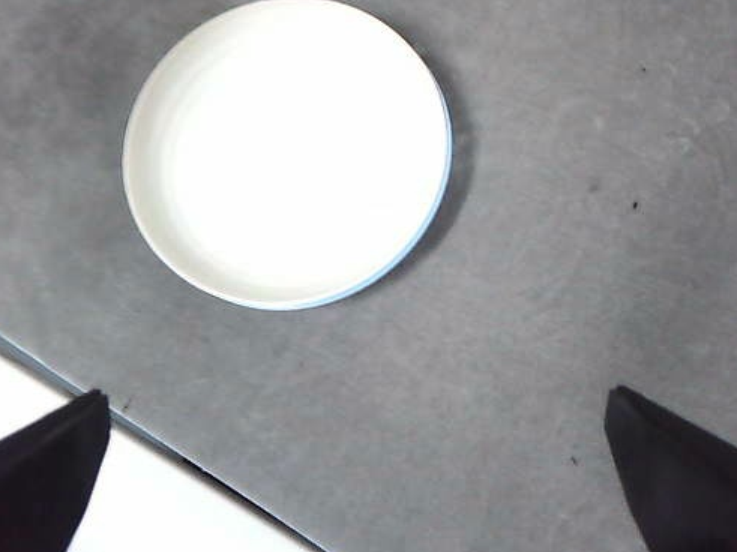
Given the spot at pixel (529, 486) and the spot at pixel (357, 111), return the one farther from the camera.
The spot at pixel (357, 111).
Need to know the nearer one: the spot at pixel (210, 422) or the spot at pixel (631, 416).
The spot at pixel (631, 416).
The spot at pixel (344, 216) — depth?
Approximately 42.0 cm.
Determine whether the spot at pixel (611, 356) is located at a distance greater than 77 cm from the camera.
No.
